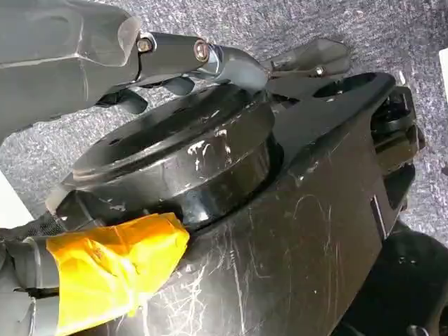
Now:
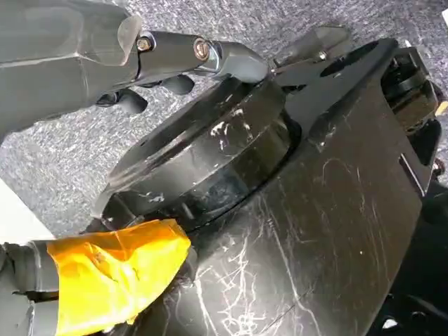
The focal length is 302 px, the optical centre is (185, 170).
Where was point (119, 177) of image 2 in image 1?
[83, 173]
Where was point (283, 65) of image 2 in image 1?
[279, 69]
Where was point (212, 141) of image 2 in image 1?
[188, 159]
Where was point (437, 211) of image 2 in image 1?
[391, 247]
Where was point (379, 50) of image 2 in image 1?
[376, 84]
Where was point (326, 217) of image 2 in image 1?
[289, 254]
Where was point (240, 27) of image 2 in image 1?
[244, 20]
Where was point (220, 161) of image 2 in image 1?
[192, 181]
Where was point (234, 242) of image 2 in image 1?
[190, 270]
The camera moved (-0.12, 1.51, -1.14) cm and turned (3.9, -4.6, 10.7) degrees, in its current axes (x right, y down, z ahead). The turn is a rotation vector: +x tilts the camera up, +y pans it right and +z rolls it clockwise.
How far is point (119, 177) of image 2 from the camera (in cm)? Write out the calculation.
In image 1: (83, 173)
Lens distortion: small
Without the rotation = (83, 173) rotated by (-3.9, 4.6, -10.7) degrees = (113, 210)
Shift in y = 210 - 177 = 33 px
Pixels from centre = 210 - 170 = 40 px
Depth = (focal length × move down - pixels from centre × move ahead) / shift = (302 × 1.51 - 40 × (-1.14)) / 33 = (456.02 - (-45.6)) / 33 = 501.62 / 33 = 15.2 cm
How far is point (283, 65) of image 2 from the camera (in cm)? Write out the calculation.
In image 1: (279, 69)
Lens distortion: small
Without the rotation = (279, 69) rotated by (-3.9, 4.6, -10.7) degrees = (285, 71)
Shift in y = 71 - 65 = 6 px, too small to triangulate
Estimated depth ≈ 55.4 cm
